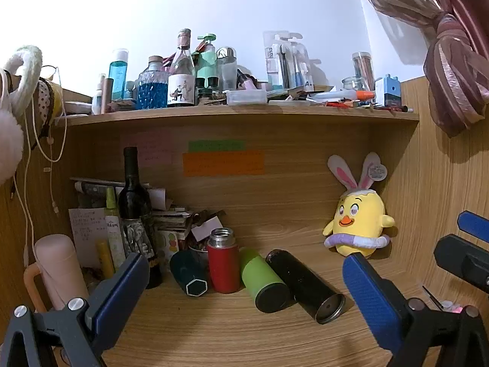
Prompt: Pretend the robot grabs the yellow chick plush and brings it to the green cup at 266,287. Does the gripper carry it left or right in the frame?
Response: left

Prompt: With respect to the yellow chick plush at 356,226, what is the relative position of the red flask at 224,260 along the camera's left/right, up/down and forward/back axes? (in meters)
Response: left 0.308; down 0.046; back 0.081

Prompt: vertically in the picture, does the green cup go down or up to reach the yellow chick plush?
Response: up

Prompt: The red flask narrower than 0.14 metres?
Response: yes

